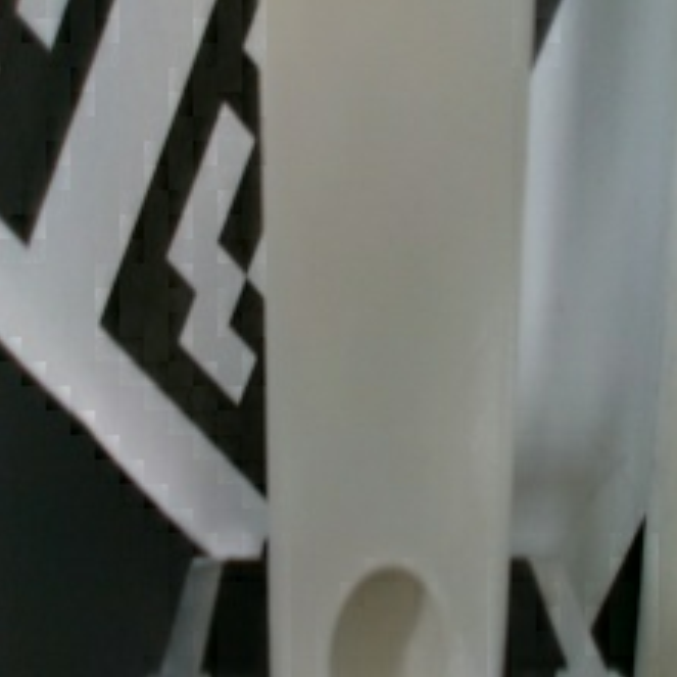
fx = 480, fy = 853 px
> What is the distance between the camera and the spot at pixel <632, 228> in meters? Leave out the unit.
0.092
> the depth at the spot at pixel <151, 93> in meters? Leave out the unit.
0.083
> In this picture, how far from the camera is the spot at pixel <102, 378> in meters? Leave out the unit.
0.089
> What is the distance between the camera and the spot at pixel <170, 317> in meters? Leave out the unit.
0.088
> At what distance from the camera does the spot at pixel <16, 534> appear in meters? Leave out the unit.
0.092
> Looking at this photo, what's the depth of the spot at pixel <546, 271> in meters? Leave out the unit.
0.092
